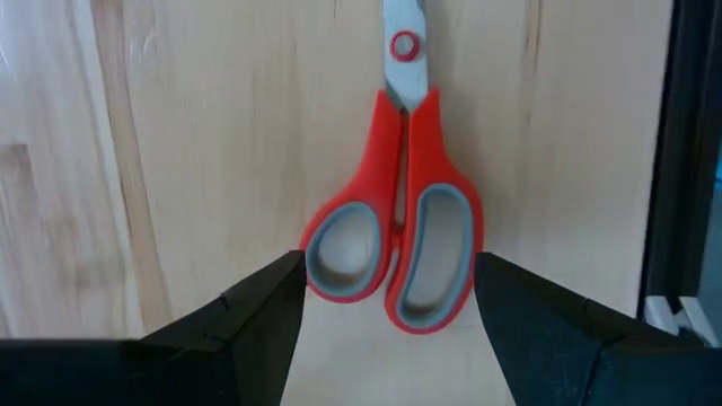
1. how far r the fingers from the red-handled scissors at (407,103)
Measure in cm. A rough figure will do. Format: JSON
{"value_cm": 7}
